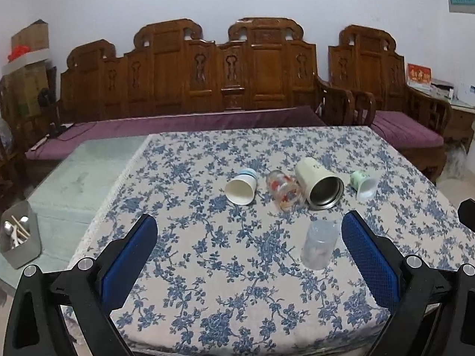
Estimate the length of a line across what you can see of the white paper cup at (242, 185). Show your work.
True size ≈ 6.7 cm
Endpoints: (227, 182), (255, 189)
Size in pixels = √((255 − 227)² + (189 − 182)²) = 29 px
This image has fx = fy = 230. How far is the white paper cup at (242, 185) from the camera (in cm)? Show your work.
Distance = focal length × true size ÷ size in pixels = 230 × 6.7 ÷ 29 = 53.1 cm
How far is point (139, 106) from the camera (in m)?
1.529
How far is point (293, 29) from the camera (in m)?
1.434
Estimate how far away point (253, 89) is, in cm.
153.9
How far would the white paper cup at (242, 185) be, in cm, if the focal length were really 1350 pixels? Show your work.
Distance = focal length × true size ÷ size in pixels = 1350 × 6.7 ÷ 29 = 311.9 cm
